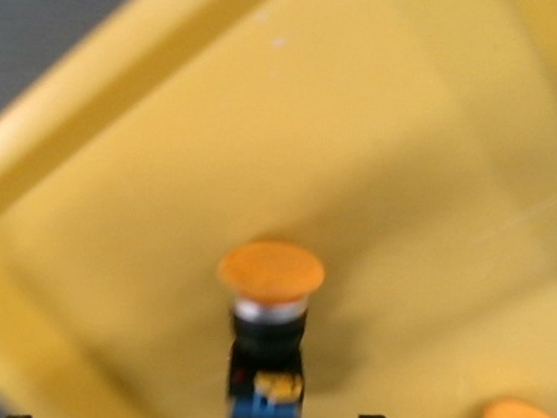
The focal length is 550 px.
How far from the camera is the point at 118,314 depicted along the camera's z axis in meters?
0.23

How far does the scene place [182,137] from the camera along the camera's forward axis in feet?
0.69

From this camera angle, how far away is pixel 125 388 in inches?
9.68

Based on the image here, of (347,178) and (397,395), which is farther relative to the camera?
(397,395)

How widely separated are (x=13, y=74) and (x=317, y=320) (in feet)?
0.52

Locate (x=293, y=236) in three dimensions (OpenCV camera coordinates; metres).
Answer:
(0.006, 0.011, 0.224)

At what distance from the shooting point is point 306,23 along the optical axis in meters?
0.20

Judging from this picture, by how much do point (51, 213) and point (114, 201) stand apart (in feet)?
0.09

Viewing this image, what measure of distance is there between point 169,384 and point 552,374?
0.17 m

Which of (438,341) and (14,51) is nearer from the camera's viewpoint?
(14,51)

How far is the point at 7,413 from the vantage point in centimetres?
25.5

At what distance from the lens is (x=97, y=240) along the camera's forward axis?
0.730ft

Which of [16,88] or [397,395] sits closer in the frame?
[16,88]

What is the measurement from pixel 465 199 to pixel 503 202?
0.01 m

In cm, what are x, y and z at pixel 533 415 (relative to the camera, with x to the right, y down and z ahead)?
(10.8, 8.9, 24.1)

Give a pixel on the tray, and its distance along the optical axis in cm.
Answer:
[49, 326], 23.2 cm

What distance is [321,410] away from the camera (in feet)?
0.82

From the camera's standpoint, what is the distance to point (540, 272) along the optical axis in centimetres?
23.0
